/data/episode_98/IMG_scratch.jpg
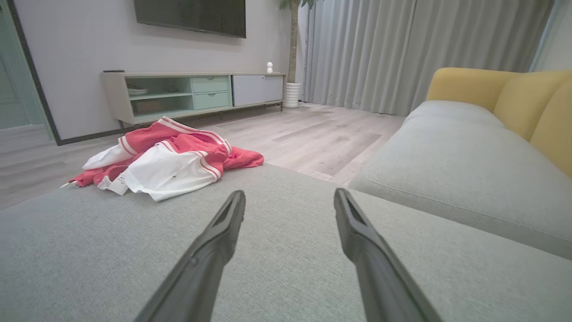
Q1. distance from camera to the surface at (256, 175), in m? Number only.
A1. 0.45

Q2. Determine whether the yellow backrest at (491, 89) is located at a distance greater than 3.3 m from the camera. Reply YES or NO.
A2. NO

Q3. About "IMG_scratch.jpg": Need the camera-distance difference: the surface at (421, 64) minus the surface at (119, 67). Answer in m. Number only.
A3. 1.19

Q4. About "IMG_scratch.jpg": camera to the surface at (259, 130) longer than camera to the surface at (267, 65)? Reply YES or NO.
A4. NO

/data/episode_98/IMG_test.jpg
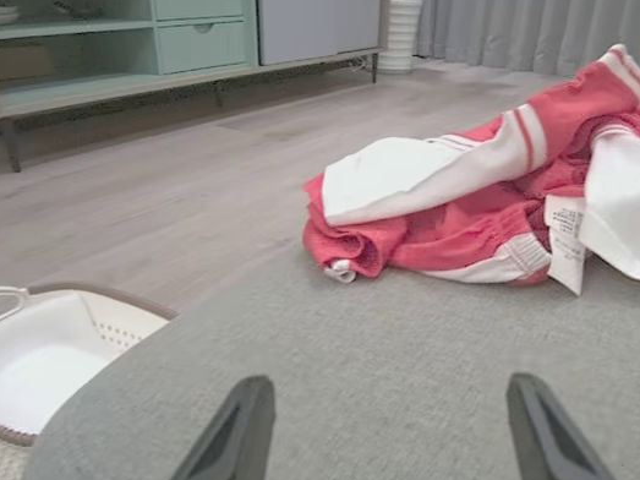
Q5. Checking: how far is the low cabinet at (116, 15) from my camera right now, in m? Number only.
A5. 2.02

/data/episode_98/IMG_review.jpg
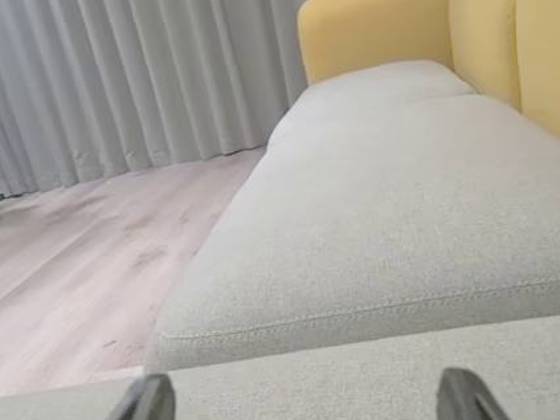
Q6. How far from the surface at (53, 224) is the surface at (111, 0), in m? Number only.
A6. 1.41

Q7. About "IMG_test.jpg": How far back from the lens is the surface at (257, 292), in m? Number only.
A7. 0.34

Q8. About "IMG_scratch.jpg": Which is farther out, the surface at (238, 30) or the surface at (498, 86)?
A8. surface at (238, 30)

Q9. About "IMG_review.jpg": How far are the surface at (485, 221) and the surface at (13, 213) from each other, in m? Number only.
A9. 3.29

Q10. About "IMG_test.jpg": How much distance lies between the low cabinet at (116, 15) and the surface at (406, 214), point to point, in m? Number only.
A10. 1.90

